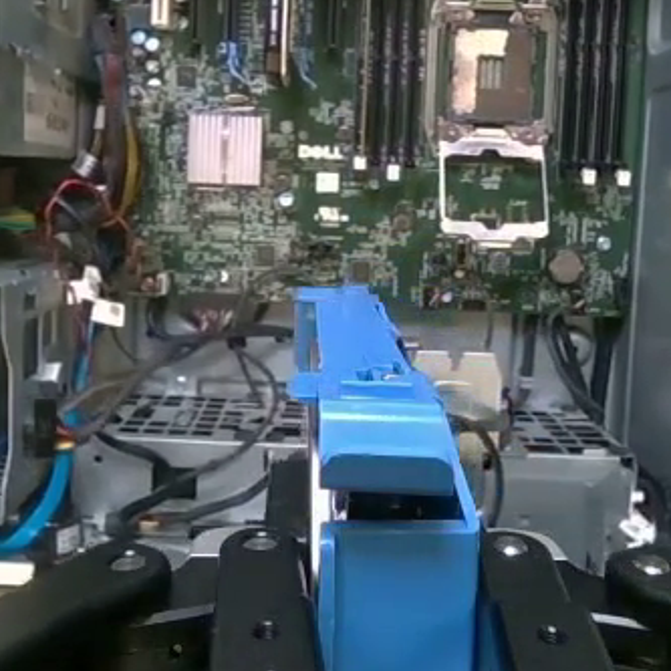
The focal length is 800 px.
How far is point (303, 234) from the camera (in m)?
0.496
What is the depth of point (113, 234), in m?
0.462
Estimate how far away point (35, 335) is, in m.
0.405
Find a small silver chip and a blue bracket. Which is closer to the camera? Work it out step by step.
Small silver chip: pixel (224, 138), depth: about 48.3 cm
Blue bracket: pixel (399, 575), depth: about 10.9 cm
Depths: 10.9 < 48.3
Closer: blue bracket
